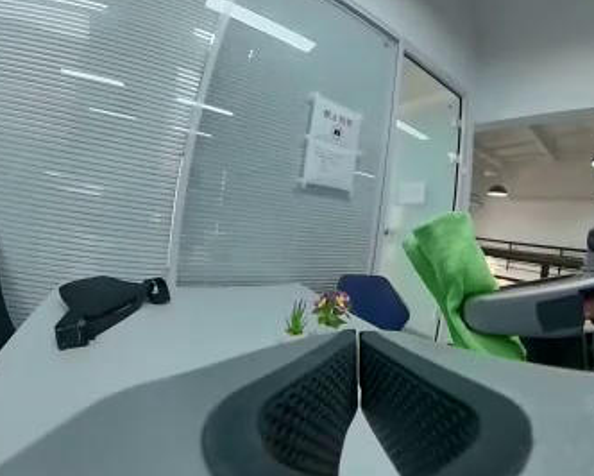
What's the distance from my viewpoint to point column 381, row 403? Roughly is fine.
approx. 10 cm
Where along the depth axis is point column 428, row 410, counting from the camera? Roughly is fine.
approx. 7 cm
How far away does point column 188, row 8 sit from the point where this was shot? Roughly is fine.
approx. 90 cm
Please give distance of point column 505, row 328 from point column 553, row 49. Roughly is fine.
approx. 282 cm
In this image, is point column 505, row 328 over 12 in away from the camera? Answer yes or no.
no
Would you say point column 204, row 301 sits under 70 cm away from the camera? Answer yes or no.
no
